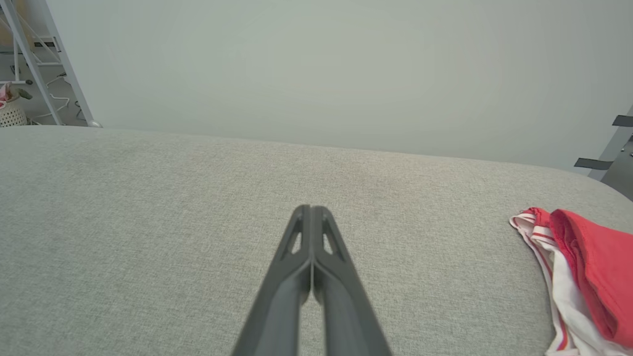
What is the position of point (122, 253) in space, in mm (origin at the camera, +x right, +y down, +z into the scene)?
(-175, 68, 260)

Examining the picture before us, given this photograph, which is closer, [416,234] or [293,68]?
[416,234]

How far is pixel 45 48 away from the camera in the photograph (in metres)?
2.427

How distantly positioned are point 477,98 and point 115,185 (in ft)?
1.982

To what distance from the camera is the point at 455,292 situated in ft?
0.812

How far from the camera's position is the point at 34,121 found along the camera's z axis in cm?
135.2

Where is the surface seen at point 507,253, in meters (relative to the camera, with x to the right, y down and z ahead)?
(0.177, 0.070, 0.287)

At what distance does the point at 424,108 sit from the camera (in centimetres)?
60.6

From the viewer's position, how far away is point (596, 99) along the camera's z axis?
544mm

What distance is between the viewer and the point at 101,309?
218mm

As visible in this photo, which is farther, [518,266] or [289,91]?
[289,91]

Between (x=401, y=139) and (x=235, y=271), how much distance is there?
1.620 ft

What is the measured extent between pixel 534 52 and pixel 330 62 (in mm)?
345

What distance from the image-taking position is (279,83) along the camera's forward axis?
0.630 m

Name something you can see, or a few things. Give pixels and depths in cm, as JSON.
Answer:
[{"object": "garment", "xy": [616, 292], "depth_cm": 21.1}]

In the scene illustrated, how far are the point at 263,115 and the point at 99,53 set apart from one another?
0.408 m

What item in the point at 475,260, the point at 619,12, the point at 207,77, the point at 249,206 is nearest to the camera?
the point at 475,260

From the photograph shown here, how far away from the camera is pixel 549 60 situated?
1.715 feet
